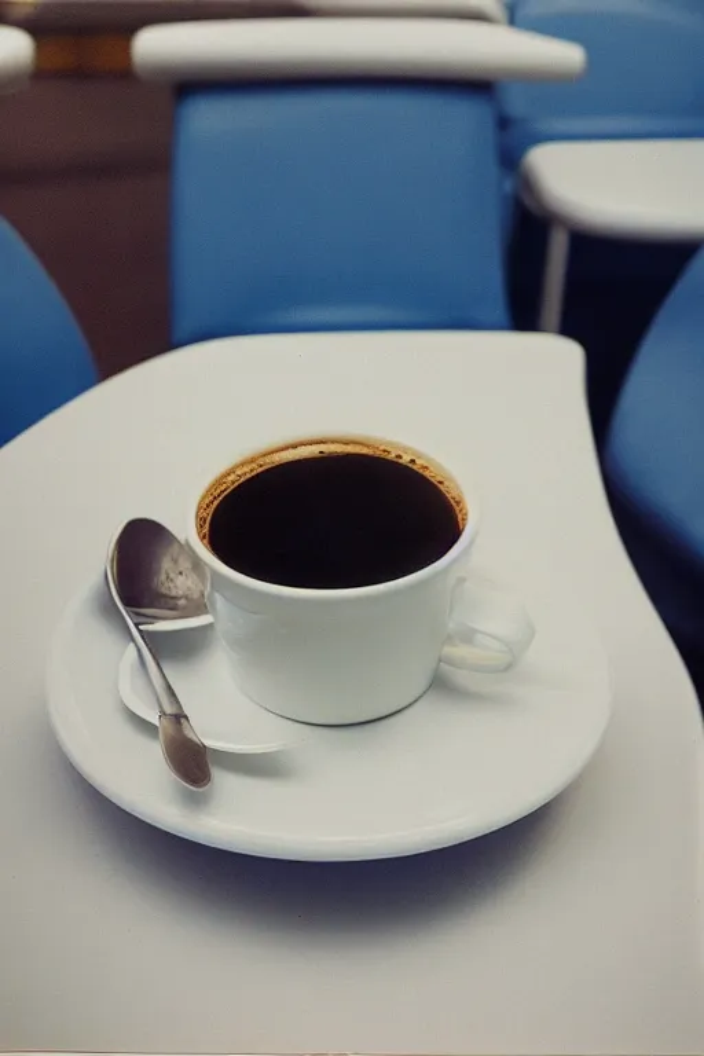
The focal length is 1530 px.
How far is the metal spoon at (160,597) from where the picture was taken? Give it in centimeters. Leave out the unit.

45.8

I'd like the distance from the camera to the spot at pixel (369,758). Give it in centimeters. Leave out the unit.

41.4

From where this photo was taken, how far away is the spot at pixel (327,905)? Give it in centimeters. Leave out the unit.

40.0

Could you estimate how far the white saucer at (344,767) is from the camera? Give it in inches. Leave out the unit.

16.2

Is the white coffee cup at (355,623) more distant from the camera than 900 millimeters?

no

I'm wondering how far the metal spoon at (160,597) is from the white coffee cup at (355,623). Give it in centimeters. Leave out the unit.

7.9

